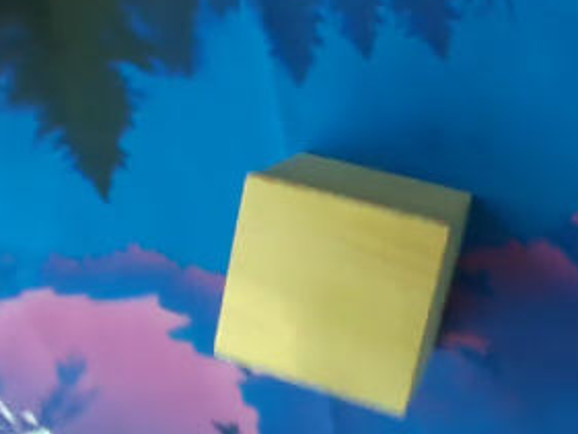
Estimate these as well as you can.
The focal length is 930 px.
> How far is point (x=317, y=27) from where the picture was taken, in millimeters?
313
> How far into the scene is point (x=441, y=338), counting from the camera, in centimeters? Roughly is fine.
32
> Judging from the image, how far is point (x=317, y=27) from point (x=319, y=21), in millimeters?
2
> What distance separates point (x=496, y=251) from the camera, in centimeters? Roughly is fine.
31
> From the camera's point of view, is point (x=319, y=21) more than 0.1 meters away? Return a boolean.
True
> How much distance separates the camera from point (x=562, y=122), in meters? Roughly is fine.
0.30
